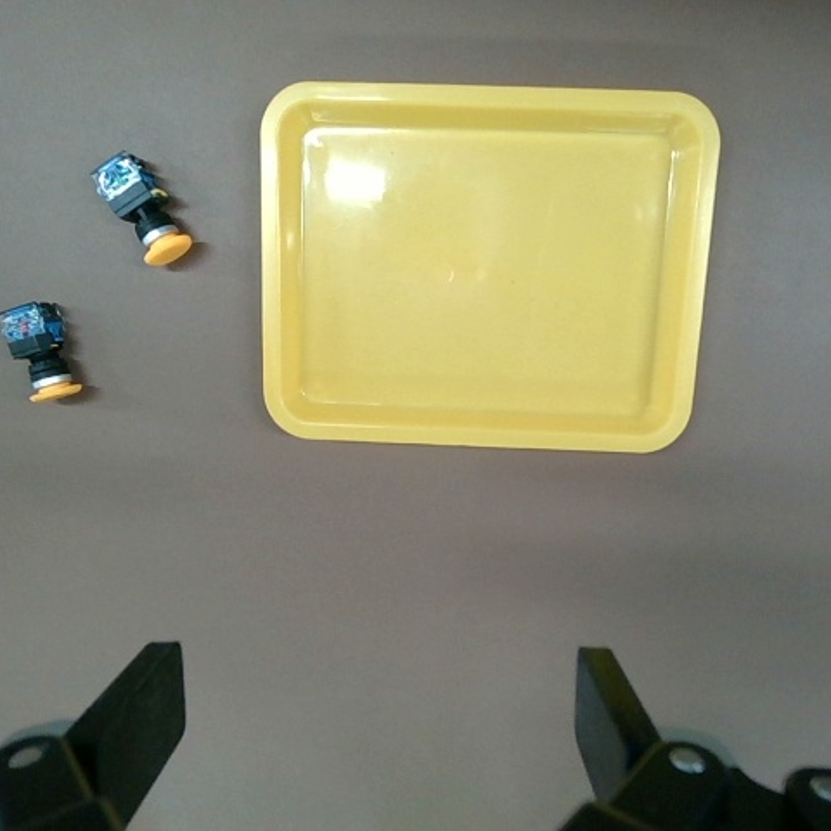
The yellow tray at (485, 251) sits 0.53 m from the camera.
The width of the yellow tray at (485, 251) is 0.34 m.
